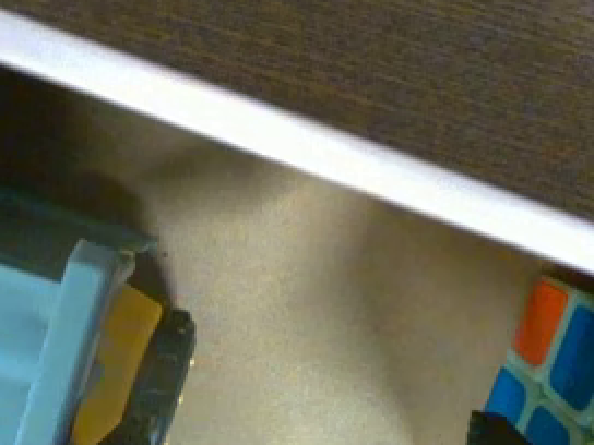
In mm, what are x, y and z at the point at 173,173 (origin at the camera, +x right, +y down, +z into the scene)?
(-24, -10, 139)

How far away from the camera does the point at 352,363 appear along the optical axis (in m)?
0.145

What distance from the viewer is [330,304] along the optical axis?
143 mm

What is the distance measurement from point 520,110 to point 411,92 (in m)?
0.023

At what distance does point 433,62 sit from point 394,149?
19 mm

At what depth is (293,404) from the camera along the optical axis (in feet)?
0.477

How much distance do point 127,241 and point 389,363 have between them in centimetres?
5.8

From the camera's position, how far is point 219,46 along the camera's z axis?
5.44 inches

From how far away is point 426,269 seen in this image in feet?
0.469

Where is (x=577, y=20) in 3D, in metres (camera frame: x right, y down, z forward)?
(0.057, -0.041, 0.141)

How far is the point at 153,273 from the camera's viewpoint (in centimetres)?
14.1

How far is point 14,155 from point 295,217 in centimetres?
5.6

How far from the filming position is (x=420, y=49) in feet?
0.461

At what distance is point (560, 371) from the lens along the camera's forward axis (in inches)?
4.81

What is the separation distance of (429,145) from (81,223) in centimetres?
7.1

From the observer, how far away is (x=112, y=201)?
139 millimetres

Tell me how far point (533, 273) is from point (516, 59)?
43 mm

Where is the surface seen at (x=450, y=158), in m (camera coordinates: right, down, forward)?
(0.031, -0.013, 0.143)
